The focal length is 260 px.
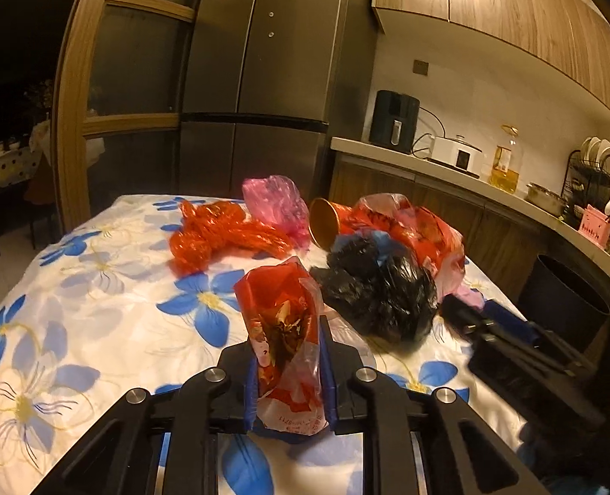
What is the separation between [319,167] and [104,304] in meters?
0.867

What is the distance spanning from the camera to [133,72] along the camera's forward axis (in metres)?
0.800

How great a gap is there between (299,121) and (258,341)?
35.76 inches

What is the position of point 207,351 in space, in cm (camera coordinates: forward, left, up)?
(17.2, 7.0, -7.5)

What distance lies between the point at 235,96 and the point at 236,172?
0.321 meters

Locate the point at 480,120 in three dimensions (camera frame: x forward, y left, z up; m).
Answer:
(1.107, -0.983, 0.713)

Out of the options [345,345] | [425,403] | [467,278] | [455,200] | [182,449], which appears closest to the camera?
[182,449]

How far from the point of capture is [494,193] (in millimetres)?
774

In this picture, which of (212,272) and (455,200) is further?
(455,200)

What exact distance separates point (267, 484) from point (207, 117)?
3.965 ft

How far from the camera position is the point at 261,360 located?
0.293 ft

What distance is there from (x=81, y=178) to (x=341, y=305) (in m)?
1.077

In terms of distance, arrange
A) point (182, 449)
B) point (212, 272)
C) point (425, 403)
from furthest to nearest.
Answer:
point (212, 272), point (425, 403), point (182, 449)

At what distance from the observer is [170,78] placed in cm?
100.6

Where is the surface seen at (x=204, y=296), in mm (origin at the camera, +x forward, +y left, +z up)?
(228, 92, -44)

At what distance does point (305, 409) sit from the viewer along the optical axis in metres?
0.101

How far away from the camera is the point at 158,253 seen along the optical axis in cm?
27.4

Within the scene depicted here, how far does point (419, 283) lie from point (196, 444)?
7.75 inches

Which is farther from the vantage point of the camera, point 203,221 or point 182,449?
point 203,221

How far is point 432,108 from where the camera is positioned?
119.9cm

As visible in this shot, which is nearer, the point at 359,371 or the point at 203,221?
the point at 359,371

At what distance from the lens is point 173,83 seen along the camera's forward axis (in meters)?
1.025

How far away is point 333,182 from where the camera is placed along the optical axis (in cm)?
103.1
